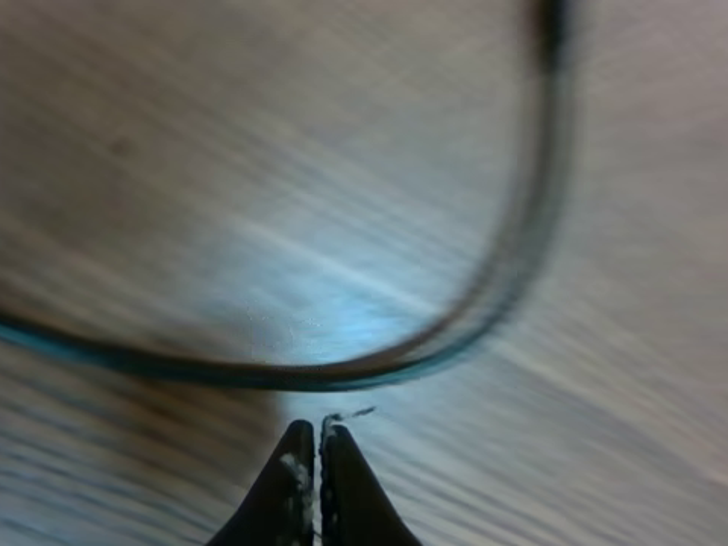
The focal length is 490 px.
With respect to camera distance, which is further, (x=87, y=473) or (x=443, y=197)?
(x=443, y=197)

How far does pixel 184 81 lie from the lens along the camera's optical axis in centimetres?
10.6

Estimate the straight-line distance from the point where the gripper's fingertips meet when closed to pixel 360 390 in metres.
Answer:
0.029

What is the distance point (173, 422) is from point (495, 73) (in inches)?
4.67

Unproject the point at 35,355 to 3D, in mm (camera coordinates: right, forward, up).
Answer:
(-68, 97, -17)

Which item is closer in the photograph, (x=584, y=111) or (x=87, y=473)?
(x=87, y=473)

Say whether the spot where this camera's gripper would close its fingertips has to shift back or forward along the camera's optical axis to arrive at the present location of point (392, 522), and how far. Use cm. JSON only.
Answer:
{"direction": "back", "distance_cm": 3.5}

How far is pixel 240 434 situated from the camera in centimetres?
11.2

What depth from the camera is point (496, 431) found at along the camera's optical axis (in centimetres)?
13.6

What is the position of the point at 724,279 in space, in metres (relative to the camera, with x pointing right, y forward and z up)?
(0.113, 0.163, -0.002)

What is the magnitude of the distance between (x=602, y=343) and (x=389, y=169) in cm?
8.2

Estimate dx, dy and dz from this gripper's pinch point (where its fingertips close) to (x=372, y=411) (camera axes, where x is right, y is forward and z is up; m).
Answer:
(0.011, 0.028, -0.001)

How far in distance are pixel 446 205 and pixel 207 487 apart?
0.294ft

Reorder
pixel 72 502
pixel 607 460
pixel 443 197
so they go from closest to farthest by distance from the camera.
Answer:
pixel 72 502 < pixel 443 197 < pixel 607 460

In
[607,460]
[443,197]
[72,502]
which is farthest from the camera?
[607,460]

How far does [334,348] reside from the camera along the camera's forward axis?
11.9 centimetres

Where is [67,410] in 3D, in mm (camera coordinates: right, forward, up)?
(-63, 99, -29)

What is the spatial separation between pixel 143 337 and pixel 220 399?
0.073 ft

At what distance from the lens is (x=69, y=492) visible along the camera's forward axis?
3.93 inches

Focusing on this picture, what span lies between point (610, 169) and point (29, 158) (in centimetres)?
14.9

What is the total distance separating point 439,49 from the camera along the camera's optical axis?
0.128 meters

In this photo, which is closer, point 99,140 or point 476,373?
point 99,140

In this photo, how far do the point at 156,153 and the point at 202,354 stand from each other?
0.149ft

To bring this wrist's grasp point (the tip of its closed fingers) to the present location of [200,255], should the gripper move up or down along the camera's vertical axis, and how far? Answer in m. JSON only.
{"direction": "up", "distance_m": 0.038}

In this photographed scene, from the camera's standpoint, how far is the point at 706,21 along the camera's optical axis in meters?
0.159

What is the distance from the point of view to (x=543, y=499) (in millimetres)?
142

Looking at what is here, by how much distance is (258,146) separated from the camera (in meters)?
0.112
